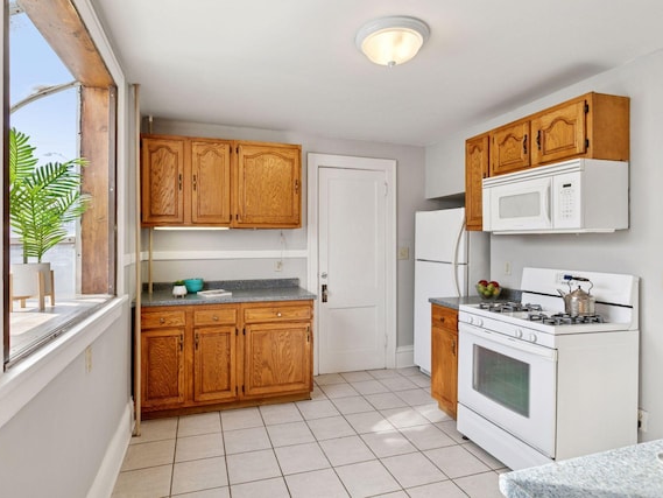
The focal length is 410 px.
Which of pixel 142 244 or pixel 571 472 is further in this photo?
pixel 142 244

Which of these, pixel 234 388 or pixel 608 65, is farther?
pixel 234 388

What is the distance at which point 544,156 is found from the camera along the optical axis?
266cm

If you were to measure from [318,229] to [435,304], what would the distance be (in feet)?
4.63

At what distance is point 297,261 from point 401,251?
1162 millimetres

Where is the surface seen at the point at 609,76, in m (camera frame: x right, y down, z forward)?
(1.72, -1.06, 2.59)

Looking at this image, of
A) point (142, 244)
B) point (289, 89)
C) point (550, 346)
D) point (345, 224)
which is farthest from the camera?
point (345, 224)

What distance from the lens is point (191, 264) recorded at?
3.71 meters

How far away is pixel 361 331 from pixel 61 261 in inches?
119

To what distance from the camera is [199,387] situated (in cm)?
316

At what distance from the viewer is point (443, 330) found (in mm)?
3240

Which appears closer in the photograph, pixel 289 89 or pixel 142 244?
pixel 289 89

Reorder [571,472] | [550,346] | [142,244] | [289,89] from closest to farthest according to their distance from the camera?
[571,472], [550,346], [289,89], [142,244]

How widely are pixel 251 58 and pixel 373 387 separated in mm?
2935

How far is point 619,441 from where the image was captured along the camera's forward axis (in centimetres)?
233

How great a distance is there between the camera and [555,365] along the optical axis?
2.19 meters

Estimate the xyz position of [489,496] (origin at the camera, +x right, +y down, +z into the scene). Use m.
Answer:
(0.84, 1.32, 2.22)

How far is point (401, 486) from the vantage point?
229 centimetres

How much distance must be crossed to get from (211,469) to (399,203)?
10.1ft

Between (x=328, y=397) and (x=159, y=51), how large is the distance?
2.90 meters

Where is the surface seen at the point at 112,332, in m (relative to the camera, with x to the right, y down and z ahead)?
(-1.26, 0.48, 2.31)

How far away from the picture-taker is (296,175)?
145 inches

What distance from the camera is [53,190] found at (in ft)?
5.11
